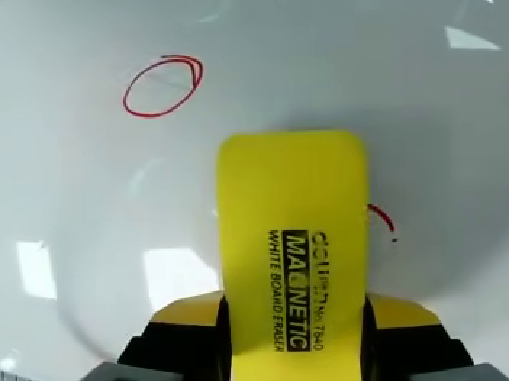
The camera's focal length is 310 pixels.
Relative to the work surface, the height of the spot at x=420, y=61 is 0.0 in.
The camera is 4.9 in above the work surface.
